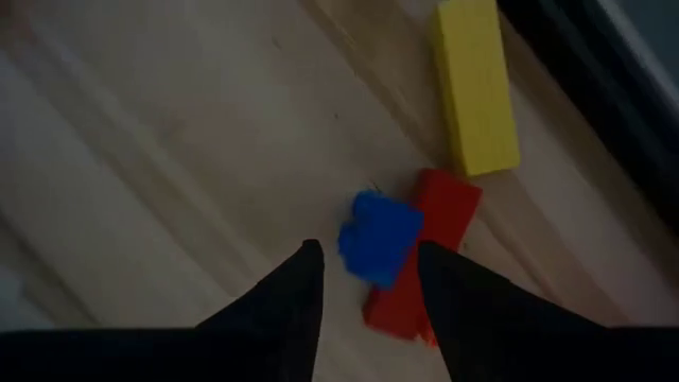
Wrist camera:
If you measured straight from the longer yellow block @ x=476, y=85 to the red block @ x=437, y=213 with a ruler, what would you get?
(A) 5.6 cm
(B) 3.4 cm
A
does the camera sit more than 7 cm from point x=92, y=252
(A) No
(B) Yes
B
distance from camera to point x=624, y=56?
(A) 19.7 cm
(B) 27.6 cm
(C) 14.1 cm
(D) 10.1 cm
C
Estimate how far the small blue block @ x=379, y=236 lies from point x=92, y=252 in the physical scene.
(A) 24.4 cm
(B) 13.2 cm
B
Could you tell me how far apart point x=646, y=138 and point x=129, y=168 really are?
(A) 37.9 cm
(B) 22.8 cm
B
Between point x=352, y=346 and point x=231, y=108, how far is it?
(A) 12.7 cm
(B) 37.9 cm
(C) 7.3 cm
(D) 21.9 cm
A
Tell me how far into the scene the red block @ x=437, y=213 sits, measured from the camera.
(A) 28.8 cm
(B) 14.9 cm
B
